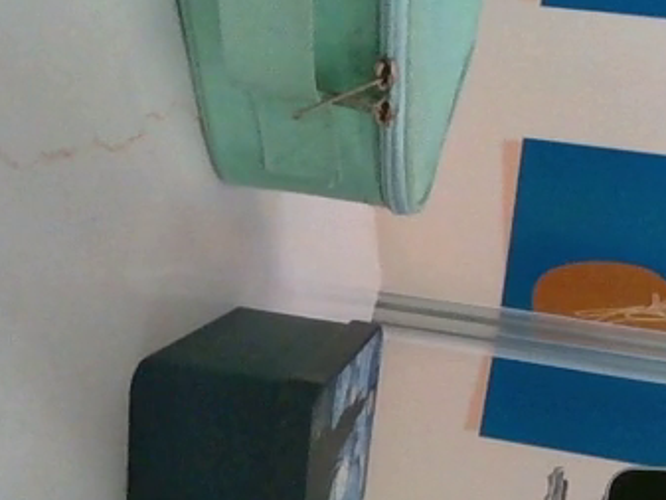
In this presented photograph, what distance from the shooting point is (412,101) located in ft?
0.99

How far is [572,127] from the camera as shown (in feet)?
2.04

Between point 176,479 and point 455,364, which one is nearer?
point 176,479

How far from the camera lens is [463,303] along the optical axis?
2.796 feet

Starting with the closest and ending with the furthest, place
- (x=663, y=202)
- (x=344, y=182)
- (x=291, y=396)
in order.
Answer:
1. (x=291, y=396)
2. (x=344, y=182)
3. (x=663, y=202)

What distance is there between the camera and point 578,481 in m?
0.75

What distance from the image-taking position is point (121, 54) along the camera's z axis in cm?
26.8

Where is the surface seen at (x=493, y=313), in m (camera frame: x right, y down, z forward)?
(0.177, 0.070, 0.843)

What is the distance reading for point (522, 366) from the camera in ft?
2.73

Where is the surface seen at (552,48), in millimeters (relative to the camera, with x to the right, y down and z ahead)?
(160, -145, 569)

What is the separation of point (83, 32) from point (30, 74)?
0.098 ft

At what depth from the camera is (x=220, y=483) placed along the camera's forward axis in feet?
0.97

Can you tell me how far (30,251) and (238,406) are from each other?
97 mm

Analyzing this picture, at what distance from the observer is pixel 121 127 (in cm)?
27.3

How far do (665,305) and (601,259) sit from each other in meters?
0.10

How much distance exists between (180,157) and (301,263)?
0.20m

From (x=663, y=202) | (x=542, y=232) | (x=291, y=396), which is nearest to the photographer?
(x=291, y=396)

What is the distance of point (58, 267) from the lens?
0.25 metres

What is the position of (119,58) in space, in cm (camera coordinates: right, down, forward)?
(-6.9, -6.2, 26.7)

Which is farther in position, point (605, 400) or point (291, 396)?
point (605, 400)

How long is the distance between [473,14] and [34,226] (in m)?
0.30

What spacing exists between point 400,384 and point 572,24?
0.43 metres
